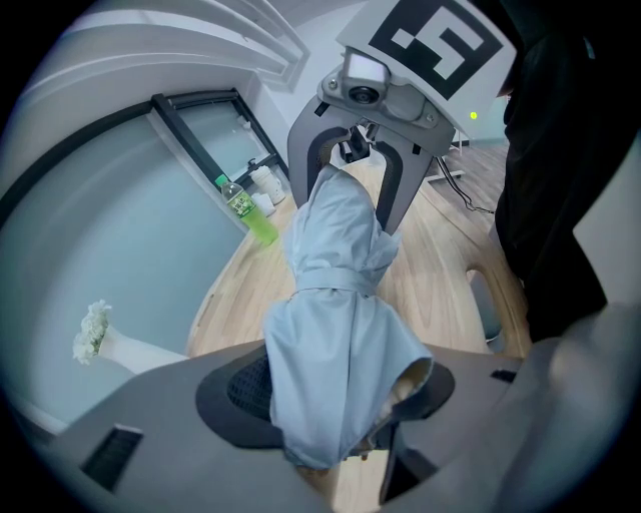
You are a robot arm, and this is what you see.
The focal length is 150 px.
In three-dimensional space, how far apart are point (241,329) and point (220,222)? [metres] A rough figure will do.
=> My estimate is 0.89 m.
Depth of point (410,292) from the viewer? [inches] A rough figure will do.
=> Close to 8 in.
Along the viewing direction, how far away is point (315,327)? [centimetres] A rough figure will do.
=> Roughly 8 cm.
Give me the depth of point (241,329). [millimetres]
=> 297 mm.
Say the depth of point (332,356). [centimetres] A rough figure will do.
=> It's about 7 cm away.
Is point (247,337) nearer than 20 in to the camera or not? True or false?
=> True
